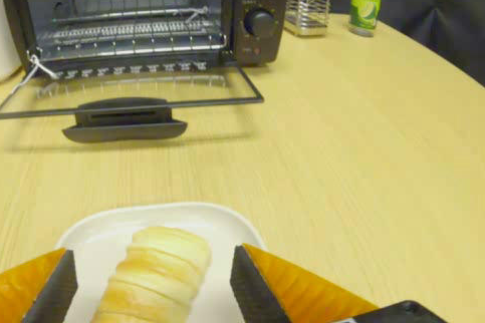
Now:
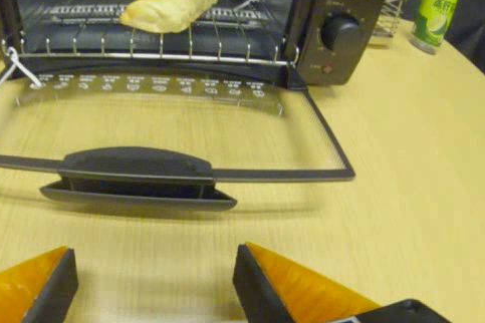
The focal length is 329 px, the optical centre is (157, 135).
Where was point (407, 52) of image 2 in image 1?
[344, 38]
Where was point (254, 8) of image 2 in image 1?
[202, 18]
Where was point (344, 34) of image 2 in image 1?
[259, 21]
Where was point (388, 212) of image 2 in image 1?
[314, 134]
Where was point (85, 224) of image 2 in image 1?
[93, 156]
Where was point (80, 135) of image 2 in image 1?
hidden
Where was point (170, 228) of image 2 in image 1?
[150, 152]
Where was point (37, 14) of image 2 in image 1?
[44, 38]
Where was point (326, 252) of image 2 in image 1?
[264, 158]
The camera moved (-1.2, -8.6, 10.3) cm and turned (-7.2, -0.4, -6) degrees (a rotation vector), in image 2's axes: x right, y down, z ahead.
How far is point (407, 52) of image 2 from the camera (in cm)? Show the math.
Match in image 1: (344, 38)
Lens distortion: too large to triangulate
Estimated depth ≈ 37.4 cm
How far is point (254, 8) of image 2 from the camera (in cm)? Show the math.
Match in image 1: (202, 18)
Lens distortion: too large to triangulate
Estimated depth ≈ 32.8 cm
